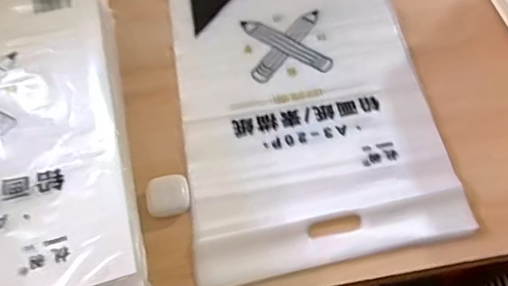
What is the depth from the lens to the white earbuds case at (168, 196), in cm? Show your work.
Opposite edges: (145, 195), (190, 195)
True size across the line of sight: about 5.4 cm
Size in the image = 190 - 145 = 45 px
Focal length: about 490 px
Depth = focal length * true size / size in the image = 490 * 5.4 / 45 = 58.8 cm
